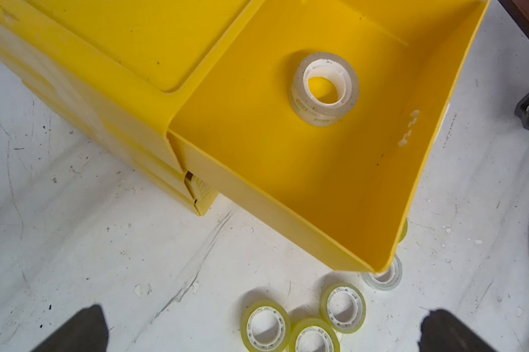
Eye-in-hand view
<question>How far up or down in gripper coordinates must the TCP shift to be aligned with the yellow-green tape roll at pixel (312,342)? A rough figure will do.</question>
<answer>down 22 cm</answer>
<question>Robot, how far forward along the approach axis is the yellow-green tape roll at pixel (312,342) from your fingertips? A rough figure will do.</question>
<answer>14 cm</answer>
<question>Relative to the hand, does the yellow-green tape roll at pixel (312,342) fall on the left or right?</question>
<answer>right</answer>
